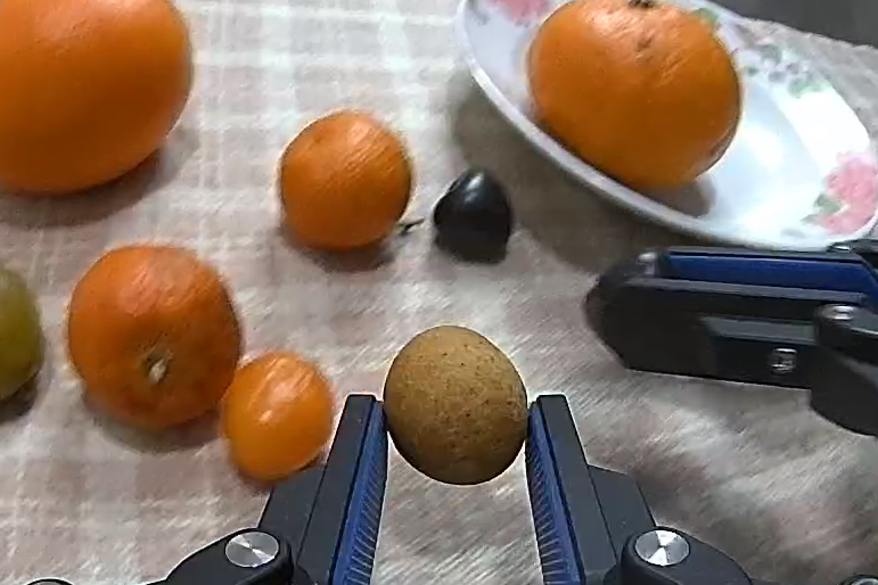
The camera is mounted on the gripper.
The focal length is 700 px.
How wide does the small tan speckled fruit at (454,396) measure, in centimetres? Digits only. 2.4
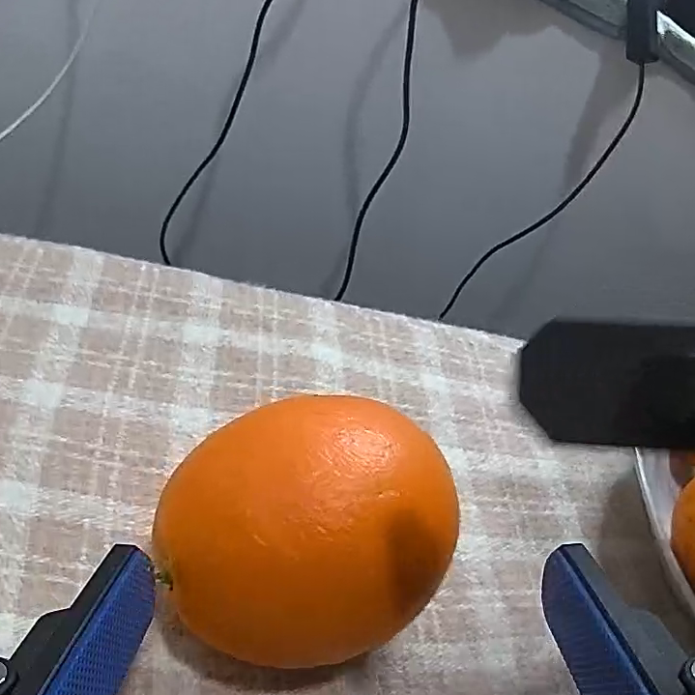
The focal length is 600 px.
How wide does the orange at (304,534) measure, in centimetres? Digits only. 6.8
